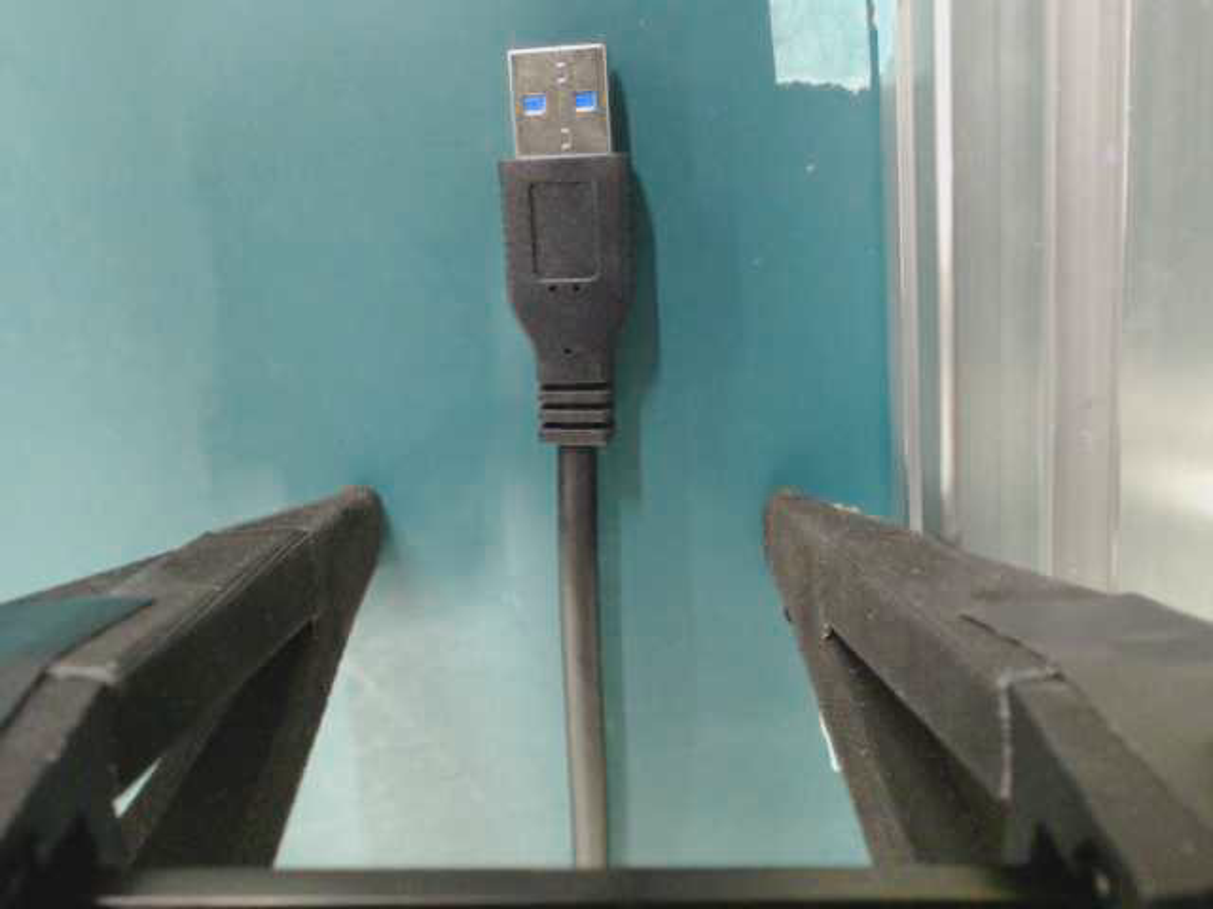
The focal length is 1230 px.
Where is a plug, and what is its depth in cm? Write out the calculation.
Position in the image: (565, 188)
Endpoints: (555, 48), (582, 443)
Size in pixels = √((582 - 555)² + (443 - 48)²) = 396 px
True size ≈ 4.7 cm
Depth = focal length × true size / size in pixels = 1230 × 4.7 / 396 = 14.6 cm
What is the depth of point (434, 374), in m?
0.159
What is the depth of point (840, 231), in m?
0.152
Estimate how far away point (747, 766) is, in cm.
17.6
